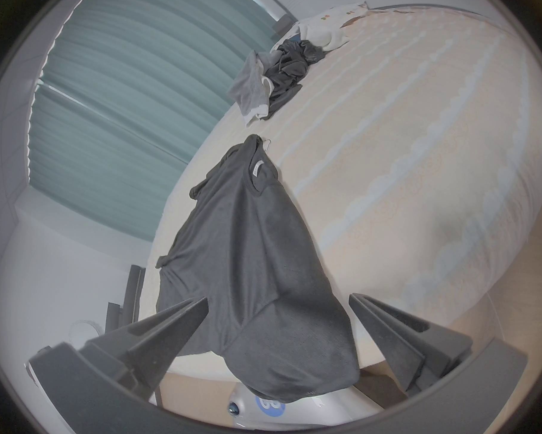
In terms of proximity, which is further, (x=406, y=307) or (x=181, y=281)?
(x=181, y=281)

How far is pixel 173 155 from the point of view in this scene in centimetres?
147.7

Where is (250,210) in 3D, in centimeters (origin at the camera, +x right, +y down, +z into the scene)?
(-3.1, -1.0, 23.3)

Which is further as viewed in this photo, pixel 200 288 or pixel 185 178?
pixel 185 178

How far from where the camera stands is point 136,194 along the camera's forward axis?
1620 millimetres

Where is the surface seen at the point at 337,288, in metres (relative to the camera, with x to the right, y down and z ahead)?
(0.052, 0.056, 0.108)

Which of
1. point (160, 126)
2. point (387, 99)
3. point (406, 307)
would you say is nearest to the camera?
point (406, 307)

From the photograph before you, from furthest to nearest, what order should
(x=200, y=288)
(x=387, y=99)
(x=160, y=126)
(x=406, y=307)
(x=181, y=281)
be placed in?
(x=160, y=126) → (x=181, y=281) → (x=200, y=288) → (x=387, y=99) → (x=406, y=307)

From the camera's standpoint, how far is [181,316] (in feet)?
0.207

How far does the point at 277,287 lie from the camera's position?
0.136 m

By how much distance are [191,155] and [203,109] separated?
0.514m

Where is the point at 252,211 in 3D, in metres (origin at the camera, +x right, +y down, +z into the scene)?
(-0.027, -0.008, 0.226)

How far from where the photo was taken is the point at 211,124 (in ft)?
4.559

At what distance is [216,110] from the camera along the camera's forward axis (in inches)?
51.63

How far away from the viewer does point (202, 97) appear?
1.184m

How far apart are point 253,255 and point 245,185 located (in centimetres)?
12.9

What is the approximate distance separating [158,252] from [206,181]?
58.8 centimetres

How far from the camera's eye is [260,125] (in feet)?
1.210

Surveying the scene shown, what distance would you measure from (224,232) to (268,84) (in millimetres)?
357

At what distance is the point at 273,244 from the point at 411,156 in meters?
0.155

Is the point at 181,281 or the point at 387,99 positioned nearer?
the point at 387,99

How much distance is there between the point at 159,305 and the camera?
38.3 cm

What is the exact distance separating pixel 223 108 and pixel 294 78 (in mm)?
1315
